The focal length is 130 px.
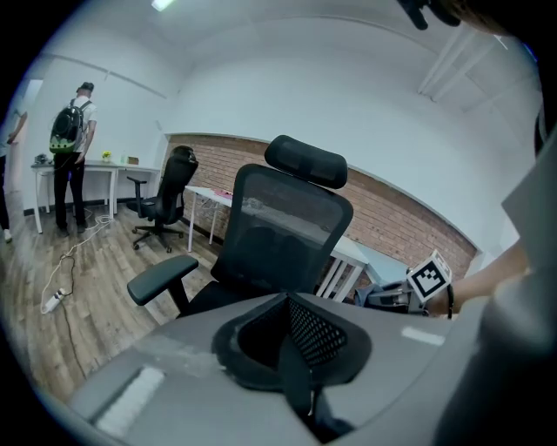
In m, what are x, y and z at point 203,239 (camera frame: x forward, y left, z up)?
(1.638, 1.112, -0.151)

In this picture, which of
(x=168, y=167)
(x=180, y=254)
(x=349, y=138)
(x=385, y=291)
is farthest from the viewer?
(x=180, y=254)

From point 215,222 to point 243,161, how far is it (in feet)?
2.73

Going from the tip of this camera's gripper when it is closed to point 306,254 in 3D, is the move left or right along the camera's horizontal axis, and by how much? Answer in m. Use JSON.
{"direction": "right", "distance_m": 0.085}

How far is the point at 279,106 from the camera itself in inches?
43.29

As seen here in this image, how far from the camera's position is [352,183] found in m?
1.18

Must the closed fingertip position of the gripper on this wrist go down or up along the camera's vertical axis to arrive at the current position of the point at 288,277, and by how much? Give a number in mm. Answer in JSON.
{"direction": "down", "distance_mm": 148}

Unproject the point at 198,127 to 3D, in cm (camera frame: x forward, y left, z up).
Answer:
(139.0, 120.5, 144.1)

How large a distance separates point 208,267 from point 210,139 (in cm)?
172.0

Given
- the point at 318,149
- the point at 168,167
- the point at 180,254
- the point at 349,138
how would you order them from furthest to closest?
the point at 180,254 → the point at 349,138 → the point at 168,167 → the point at 318,149

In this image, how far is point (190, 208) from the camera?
5.795 feet

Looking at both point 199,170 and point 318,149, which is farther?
point 199,170

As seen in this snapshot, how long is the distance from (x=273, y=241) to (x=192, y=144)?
2235 mm

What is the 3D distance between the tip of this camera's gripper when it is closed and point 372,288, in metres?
0.28

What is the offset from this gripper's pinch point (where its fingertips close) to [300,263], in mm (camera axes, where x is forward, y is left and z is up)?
(413, -60, -87)

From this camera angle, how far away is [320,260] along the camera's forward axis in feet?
1.72

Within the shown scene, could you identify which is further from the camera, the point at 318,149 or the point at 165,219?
the point at 165,219

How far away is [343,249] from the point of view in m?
0.82

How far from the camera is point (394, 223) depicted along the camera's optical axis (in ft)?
3.66

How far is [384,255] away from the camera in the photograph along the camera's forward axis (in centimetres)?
110.4

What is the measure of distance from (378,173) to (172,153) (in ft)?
6.12

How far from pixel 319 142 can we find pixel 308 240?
3.504 feet

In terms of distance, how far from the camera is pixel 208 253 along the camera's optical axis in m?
1.43

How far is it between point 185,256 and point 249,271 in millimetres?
252

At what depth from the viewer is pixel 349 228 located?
49.50 inches

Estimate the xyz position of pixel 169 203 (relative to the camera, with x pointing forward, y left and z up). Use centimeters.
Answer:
(103.3, 112.2, 25.2)
